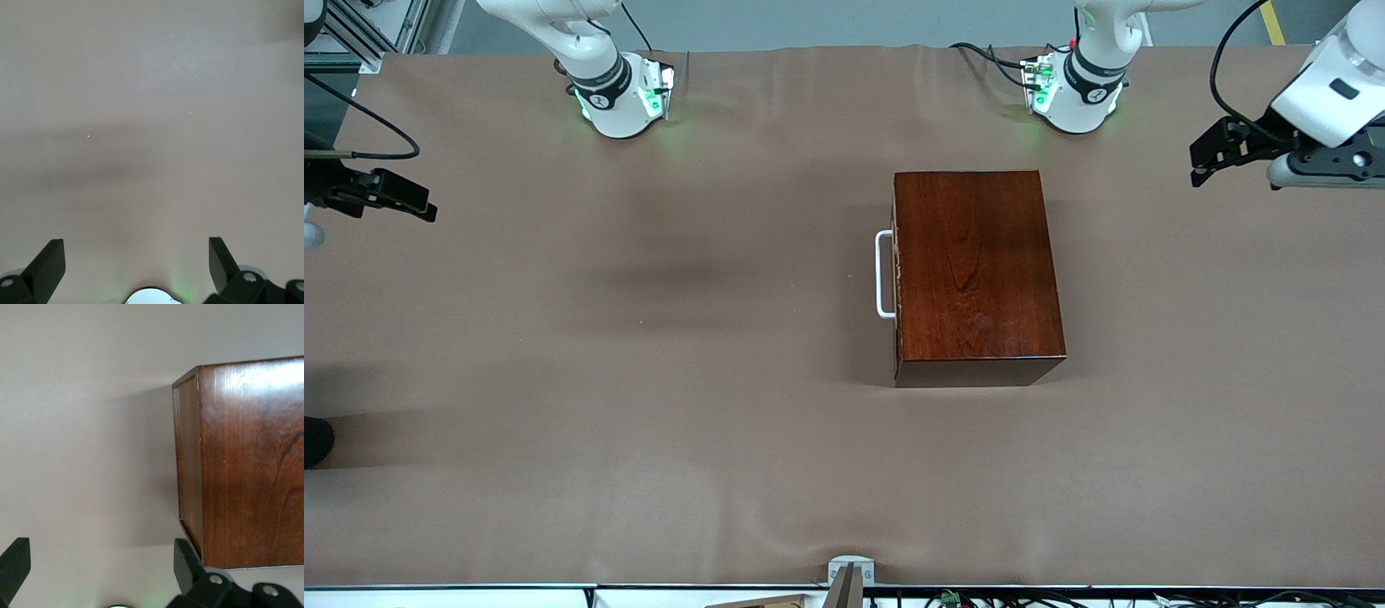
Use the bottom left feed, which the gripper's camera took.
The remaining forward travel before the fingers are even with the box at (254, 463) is 23 centimeters.
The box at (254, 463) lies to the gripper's right.
